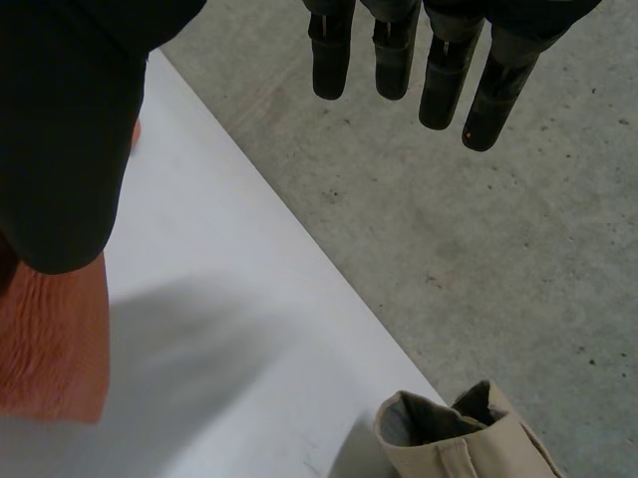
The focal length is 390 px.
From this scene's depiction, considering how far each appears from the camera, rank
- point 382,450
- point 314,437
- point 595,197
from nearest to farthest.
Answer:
point 314,437 < point 382,450 < point 595,197

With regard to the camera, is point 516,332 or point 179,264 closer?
point 179,264

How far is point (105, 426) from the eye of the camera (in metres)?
0.175

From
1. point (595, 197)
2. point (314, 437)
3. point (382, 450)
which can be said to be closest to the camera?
point (314, 437)

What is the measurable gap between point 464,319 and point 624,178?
29.3cm

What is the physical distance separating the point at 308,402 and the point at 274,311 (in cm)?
9.3

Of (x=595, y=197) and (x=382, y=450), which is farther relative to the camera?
(x=595, y=197)

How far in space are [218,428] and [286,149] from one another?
0.507 m

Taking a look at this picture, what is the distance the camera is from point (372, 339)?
1.802ft

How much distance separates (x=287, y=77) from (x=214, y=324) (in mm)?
492

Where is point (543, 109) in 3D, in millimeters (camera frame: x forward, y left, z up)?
(552, -324, 180)

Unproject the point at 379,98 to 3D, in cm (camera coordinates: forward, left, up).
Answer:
(61.4, -10.0, 21.6)

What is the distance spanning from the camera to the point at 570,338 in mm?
566

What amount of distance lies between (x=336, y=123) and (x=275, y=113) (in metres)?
0.108

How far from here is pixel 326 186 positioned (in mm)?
648

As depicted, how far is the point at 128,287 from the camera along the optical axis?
24.4 cm

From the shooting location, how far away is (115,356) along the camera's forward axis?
0.204 m

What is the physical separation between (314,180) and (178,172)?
281 mm

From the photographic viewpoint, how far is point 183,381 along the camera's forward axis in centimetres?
22.9

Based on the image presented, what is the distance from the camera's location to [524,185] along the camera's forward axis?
567 mm

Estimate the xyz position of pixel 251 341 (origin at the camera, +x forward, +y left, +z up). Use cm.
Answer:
(31.2, 5.1, -8.4)

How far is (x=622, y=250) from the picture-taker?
53.9 cm

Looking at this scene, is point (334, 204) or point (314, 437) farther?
point (334, 204)
